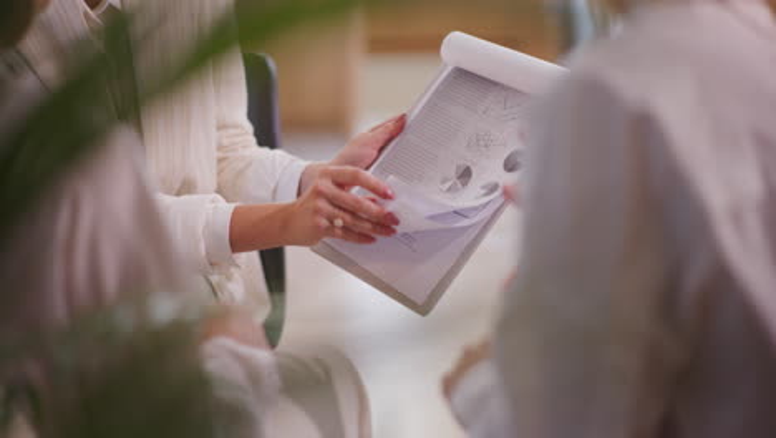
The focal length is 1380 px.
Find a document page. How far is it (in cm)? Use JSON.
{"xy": [448, 170], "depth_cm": 143.9}
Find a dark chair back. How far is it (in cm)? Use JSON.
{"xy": [271, 140], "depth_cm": 179.2}
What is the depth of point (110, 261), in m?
1.005
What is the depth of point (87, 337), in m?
0.903
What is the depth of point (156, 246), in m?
1.017
